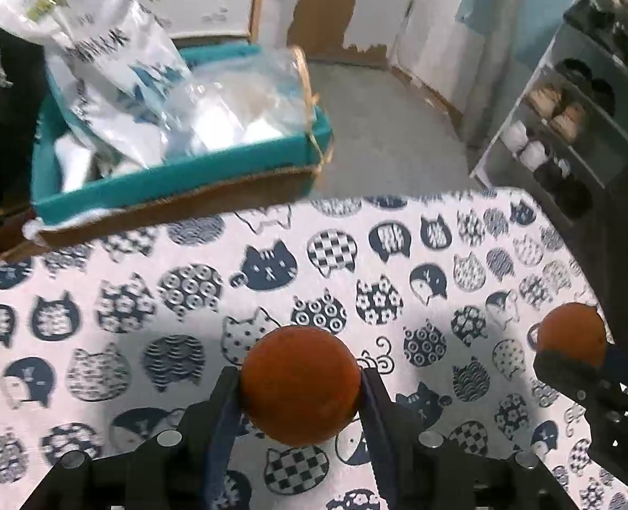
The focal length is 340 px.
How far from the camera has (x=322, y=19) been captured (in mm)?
1249

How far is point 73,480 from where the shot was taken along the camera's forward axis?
4.7 centimetres

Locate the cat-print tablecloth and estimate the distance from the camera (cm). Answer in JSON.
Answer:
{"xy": [191, 303], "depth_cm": 20.6}

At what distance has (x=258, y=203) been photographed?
1.359 feet

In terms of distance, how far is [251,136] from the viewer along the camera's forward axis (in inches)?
14.63

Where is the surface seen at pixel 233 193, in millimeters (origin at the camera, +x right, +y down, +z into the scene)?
(-93, -73, 378)

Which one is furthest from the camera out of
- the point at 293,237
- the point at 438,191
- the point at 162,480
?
the point at 438,191

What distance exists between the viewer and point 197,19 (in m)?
0.435

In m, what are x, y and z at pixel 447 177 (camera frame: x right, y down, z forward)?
(0.465, -0.276, 1.079)

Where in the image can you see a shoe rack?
(589, 112)

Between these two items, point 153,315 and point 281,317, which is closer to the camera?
point 153,315

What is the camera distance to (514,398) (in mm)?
231

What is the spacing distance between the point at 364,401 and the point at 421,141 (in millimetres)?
1257

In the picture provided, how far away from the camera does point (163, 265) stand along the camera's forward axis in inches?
8.07

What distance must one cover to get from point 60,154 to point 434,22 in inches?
64.78

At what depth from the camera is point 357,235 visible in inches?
10.38

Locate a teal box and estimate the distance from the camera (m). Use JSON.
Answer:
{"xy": [191, 172], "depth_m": 0.322}

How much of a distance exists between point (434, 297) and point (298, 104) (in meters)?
0.255

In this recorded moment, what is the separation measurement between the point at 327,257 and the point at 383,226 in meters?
0.058

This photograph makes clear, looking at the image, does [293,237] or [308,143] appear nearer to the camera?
[293,237]
